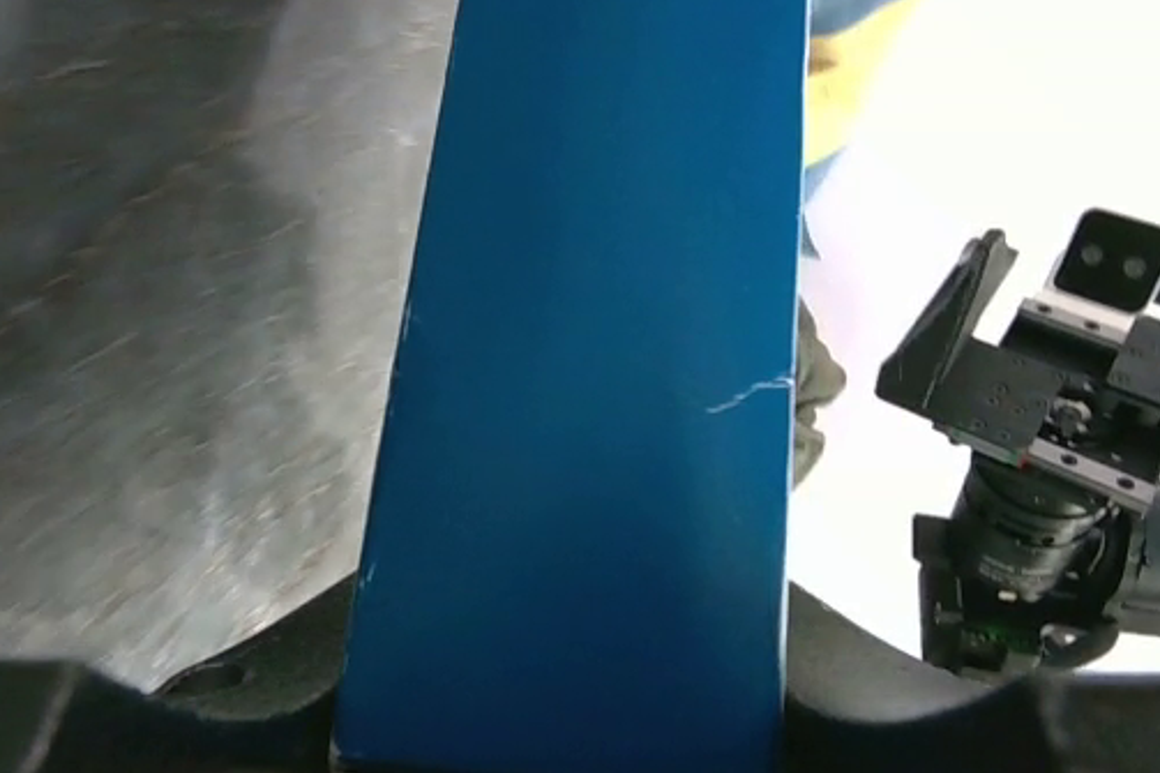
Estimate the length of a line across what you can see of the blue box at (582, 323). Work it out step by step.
Actual size ≈ 3.3 cm
Edges: (406, 317), (795, 331)
Size in the image = √((795 - 406)² + (331 - 317)²) = 389 px
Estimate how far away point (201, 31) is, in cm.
14.2
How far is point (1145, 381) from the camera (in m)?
0.35
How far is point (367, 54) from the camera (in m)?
0.19
